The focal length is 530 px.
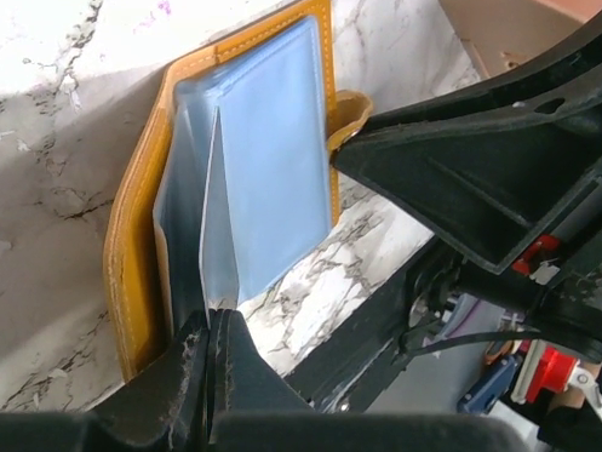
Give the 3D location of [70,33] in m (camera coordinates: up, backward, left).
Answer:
(0.047, -0.123, 0.056)

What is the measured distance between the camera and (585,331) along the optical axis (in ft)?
1.239

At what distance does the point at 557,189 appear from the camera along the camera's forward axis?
0.200 m

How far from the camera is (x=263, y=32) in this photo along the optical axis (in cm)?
17.4

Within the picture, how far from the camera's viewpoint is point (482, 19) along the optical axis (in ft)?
0.932

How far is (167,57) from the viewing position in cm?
15.0

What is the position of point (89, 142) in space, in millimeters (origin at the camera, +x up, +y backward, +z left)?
(23, -137, 57)

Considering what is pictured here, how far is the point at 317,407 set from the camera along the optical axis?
13.33 inches

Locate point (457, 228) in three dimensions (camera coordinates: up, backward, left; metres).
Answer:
(-0.001, -0.223, -0.063)

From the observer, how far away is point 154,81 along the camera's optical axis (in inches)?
5.84

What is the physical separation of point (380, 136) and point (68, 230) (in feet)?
0.416

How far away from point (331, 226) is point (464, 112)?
2.83 inches

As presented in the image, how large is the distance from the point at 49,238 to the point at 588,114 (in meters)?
0.174

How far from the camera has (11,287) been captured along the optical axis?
0.131 metres

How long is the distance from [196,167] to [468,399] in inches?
27.05

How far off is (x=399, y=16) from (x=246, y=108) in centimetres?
11.9

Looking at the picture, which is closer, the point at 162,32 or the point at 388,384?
the point at 162,32

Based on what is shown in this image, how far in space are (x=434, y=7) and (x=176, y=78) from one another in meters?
0.176

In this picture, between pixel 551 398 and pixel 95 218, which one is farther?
pixel 551 398

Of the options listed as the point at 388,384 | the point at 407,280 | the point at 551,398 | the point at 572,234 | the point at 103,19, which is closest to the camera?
the point at 103,19

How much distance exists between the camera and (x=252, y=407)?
3.06 inches

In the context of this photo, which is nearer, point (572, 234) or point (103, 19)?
point (103, 19)

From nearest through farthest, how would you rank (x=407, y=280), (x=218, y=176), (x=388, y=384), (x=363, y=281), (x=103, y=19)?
1. (x=103, y=19)
2. (x=218, y=176)
3. (x=363, y=281)
4. (x=407, y=280)
5. (x=388, y=384)
